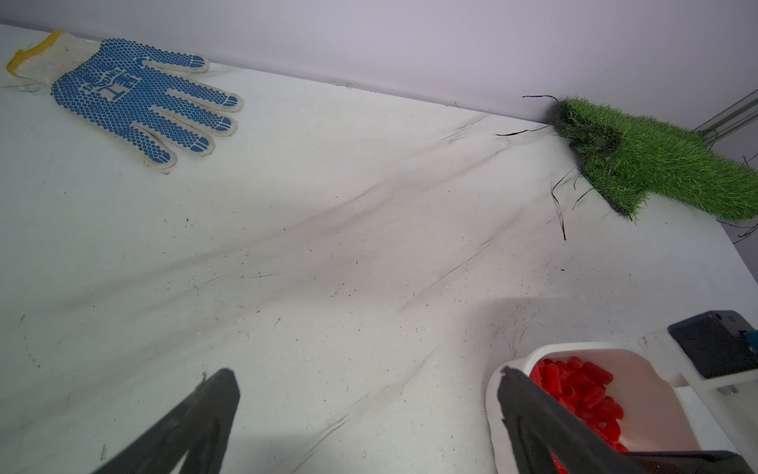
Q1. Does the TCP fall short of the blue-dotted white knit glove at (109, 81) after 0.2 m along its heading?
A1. Yep

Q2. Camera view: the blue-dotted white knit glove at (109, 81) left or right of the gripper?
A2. Left

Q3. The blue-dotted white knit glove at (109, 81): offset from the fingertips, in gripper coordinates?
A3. Left 0.300 m / up 0.096 m / forward 0.280 m

